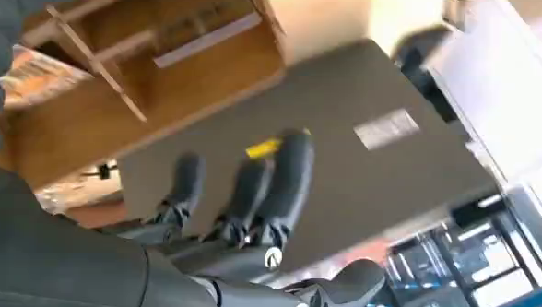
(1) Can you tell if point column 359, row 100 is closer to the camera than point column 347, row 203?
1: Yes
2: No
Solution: 2
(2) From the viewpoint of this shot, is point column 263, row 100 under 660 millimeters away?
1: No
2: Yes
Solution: 2
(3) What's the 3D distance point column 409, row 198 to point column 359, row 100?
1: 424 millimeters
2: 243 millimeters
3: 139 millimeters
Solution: 3
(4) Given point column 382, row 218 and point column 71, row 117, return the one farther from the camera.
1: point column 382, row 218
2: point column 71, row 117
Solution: 1
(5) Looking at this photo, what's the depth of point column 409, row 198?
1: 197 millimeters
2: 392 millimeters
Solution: 2
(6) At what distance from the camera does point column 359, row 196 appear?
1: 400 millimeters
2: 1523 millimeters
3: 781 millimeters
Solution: 1
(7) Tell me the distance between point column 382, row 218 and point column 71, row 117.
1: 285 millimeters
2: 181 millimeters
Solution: 1
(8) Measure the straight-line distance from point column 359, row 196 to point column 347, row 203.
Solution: 14 millimeters
